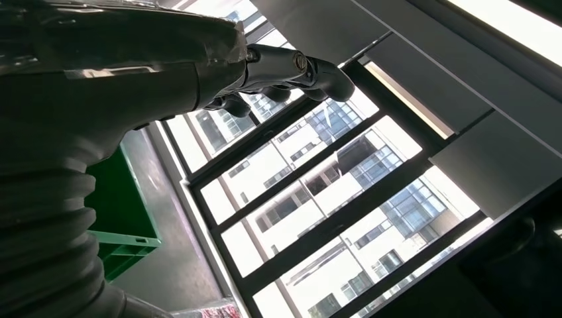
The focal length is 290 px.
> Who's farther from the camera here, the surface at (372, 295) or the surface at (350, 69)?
the surface at (350, 69)
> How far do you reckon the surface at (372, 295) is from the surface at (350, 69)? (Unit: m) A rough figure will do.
approximately 2.3 m
